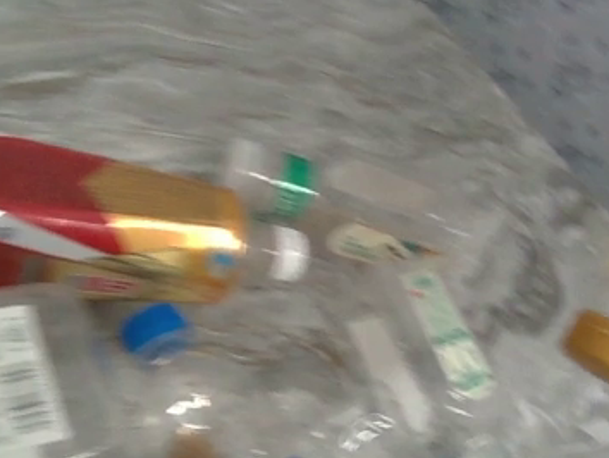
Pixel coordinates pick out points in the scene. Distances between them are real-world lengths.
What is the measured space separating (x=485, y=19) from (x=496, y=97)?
0.13 m

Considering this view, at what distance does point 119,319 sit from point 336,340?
130mm

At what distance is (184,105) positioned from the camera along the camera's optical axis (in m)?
0.48

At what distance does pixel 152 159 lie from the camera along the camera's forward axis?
0.43 meters

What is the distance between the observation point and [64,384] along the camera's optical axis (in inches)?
10.65

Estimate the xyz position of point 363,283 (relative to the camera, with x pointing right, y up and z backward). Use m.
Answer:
(0.040, -0.037, -0.449)

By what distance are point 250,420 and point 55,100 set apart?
23.1 centimetres

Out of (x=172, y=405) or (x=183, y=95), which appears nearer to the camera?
(x=172, y=405)

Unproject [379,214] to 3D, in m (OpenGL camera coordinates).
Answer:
(0.051, 0.009, -0.464)

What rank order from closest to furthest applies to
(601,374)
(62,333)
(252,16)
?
1. (601,374)
2. (62,333)
3. (252,16)

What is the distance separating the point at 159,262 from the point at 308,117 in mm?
240

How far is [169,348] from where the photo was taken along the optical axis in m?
0.32

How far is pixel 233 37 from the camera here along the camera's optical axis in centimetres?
54.9

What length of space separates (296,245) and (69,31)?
227 mm

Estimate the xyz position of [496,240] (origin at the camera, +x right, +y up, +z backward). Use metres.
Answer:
(0.155, -0.009, -0.542)

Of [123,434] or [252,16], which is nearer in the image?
[123,434]

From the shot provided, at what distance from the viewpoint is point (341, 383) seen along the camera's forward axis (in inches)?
15.42

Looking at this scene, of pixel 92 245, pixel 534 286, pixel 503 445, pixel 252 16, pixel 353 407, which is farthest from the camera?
pixel 252 16

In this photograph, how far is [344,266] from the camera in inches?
17.73

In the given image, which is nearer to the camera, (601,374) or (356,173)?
(601,374)

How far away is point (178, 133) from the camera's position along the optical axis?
45.8cm

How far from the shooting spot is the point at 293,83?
548mm

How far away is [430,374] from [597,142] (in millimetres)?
457
